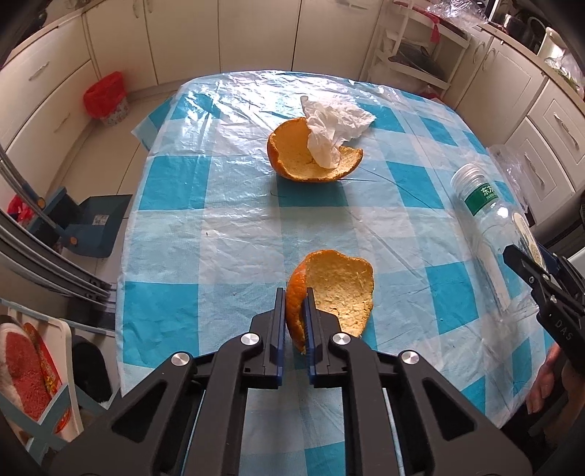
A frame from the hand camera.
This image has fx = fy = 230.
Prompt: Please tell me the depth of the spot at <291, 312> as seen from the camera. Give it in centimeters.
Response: 10.1

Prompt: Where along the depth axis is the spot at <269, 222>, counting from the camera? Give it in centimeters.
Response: 15.8

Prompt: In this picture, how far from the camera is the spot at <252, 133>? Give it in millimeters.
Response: 197

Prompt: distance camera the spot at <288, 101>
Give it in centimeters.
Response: 22.9

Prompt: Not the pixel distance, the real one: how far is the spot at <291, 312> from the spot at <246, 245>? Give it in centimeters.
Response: 6.3

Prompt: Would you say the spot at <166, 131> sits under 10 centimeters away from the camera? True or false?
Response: false

